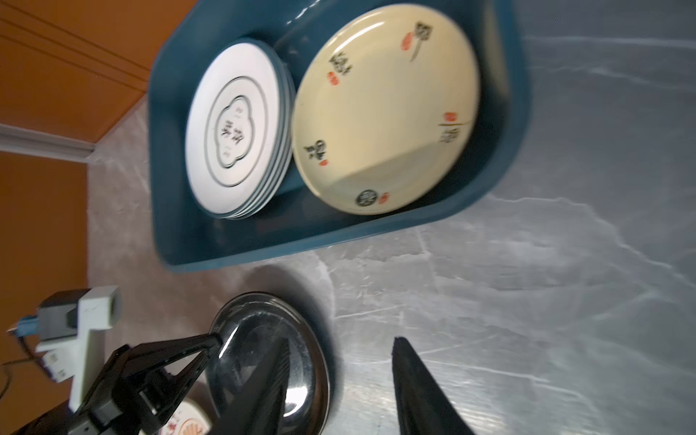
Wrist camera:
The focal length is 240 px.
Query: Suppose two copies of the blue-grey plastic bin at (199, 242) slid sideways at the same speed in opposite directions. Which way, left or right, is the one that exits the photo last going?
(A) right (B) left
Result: (A) right
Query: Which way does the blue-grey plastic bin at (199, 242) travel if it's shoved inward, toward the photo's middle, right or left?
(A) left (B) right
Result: (B) right
